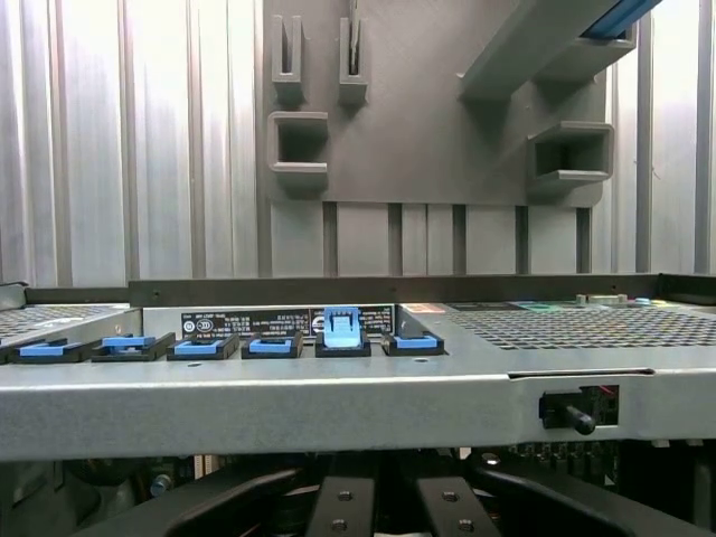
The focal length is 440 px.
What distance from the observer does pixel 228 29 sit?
26.0cm

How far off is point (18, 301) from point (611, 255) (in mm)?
357

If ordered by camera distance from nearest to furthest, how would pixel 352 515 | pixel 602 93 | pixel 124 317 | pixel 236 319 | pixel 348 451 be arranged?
pixel 352 515
pixel 348 451
pixel 124 317
pixel 236 319
pixel 602 93

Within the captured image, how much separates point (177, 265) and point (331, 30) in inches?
6.56

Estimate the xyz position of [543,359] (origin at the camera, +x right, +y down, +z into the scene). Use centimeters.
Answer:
(5.0, 2.3, 11.7)

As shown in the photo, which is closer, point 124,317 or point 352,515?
point 352,515

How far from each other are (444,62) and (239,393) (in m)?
0.239

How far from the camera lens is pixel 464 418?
0.334ft

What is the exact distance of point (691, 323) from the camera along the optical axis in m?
0.176

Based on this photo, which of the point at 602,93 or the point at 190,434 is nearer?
the point at 190,434

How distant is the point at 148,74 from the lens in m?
0.258

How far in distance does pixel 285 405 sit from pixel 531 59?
0.205 m

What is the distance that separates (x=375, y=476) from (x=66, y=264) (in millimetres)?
246

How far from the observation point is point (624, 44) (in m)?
0.230

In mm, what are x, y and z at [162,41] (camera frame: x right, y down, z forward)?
(-115, -137, 258)

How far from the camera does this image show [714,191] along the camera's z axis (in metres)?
0.282

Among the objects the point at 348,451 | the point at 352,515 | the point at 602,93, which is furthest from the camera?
the point at 602,93

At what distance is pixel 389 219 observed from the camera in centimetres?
27.1

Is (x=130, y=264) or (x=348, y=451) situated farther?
(x=130, y=264)

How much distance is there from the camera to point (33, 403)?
0.096 meters

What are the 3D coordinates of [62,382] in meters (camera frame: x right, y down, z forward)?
(-0.067, 0.025, 0.100)

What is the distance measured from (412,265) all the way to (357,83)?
0.109 m

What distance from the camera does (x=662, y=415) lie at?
10.5 centimetres
